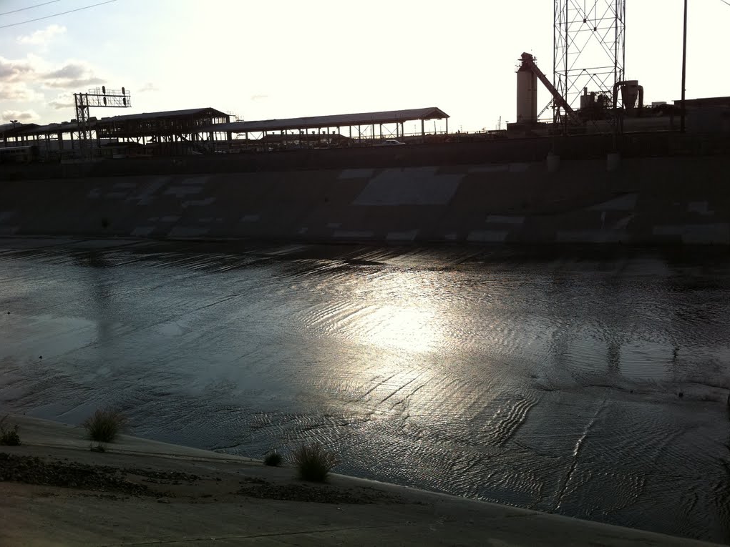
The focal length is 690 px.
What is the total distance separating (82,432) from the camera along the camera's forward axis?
35.9ft

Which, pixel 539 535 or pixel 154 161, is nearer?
pixel 539 535

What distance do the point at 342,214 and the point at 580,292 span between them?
1959cm

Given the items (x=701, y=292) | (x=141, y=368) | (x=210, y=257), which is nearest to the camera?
(x=141, y=368)

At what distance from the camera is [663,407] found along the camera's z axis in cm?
1171

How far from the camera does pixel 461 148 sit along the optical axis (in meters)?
41.8

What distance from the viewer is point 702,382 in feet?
42.2

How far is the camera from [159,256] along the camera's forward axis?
1296 inches

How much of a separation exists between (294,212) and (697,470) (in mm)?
32735

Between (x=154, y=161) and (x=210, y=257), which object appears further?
(x=154, y=161)

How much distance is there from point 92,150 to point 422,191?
149 ft

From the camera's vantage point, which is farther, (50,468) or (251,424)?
(251,424)

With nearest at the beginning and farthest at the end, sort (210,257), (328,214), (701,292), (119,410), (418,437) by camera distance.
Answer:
1. (418,437)
2. (119,410)
3. (701,292)
4. (210,257)
5. (328,214)

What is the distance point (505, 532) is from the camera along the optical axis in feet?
23.1

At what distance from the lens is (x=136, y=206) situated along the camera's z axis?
46.5 metres

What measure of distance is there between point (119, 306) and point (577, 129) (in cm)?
3787

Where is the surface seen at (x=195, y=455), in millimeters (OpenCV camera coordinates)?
(-2447, 2628, 9914)

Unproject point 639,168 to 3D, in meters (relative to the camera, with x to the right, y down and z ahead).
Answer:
(13.80, -5.29, 34.47)

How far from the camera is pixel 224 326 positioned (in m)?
18.6

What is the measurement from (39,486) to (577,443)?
7355 millimetres

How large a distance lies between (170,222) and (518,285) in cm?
2692

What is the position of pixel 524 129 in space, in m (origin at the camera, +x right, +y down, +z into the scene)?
(13.00, -11.75, 55.72)

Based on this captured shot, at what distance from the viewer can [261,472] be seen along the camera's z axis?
29.4 feet
